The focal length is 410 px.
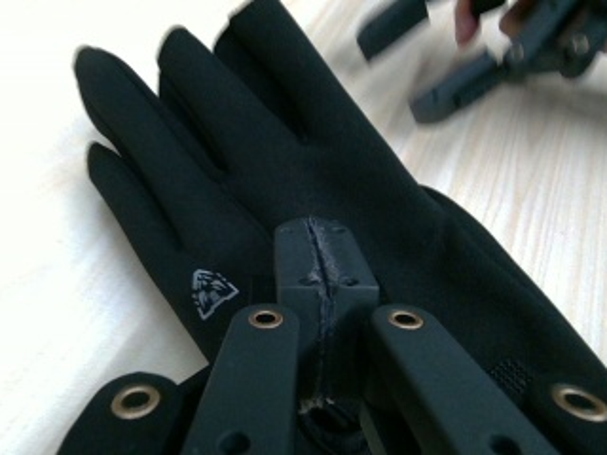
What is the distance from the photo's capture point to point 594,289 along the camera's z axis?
21.5 cm

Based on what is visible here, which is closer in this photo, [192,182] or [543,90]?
[192,182]

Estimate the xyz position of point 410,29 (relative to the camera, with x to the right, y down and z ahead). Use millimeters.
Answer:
(60, -112, 236)

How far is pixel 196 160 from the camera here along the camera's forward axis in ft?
0.574

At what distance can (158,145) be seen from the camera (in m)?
0.166

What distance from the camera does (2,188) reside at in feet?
0.515

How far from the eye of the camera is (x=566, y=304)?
20.5 centimetres

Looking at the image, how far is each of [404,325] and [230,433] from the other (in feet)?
0.120

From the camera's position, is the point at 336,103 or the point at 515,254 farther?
the point at 515,254

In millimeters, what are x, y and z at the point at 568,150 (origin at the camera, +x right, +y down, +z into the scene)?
(166, -48, 270)

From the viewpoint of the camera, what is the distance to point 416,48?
289mm

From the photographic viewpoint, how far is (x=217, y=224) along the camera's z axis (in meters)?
0.158

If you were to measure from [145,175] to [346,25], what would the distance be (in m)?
0.189

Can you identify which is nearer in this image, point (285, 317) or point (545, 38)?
point (285, 317)

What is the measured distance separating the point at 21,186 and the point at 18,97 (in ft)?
0.170

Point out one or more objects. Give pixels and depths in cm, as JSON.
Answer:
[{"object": "small white logo", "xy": [213, 291], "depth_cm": 13.4}]

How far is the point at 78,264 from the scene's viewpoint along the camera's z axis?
5.93 inches

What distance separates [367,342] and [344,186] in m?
0.113
